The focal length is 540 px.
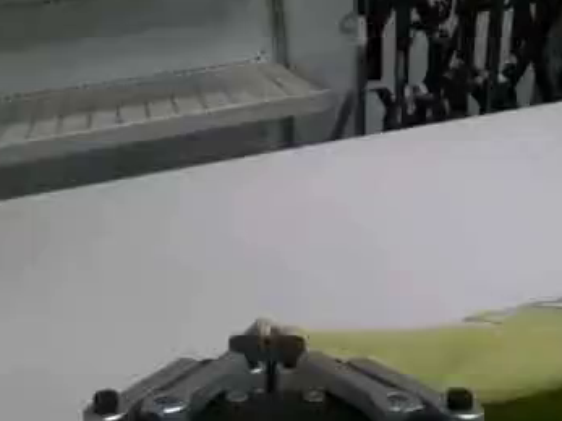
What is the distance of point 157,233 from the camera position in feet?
1.510

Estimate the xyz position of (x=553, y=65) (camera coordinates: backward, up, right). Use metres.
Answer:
(-1.533, 0.398, 0.741)

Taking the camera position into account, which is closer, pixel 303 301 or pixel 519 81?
pixel 303 301

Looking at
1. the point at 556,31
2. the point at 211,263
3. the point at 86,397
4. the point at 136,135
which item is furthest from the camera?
the point at 556,31

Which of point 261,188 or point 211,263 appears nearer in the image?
point 211,263

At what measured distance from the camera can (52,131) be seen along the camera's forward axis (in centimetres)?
99.6

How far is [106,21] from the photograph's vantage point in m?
1.250

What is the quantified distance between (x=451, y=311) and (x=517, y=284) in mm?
56

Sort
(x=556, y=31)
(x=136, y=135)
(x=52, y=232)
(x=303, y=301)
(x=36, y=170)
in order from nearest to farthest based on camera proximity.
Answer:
(x=303, y=301) → (x=52, y=232) → (x=136, y=135) → (x=36, y=170) → (x=556, y=31)

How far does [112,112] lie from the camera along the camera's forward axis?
1080 mm

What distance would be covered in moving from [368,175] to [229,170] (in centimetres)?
14.9

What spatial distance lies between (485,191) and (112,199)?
1.168ft

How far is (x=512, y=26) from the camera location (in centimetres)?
145.7

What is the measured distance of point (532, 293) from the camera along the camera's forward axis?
353mm

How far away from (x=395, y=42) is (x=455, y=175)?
30.95 inches

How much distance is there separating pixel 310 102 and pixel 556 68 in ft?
2.800

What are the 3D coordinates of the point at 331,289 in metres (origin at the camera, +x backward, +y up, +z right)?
(-0.371, -0.054, 0.033)

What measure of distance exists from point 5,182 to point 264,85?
68.6cm

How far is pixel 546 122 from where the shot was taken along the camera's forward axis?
25.64 inches

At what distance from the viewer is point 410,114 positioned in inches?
49.64

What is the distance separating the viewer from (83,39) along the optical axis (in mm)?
1249

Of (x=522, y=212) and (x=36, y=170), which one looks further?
(x=36, y=170)

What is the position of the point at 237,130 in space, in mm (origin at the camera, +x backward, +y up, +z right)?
(-1412, 212, -119)
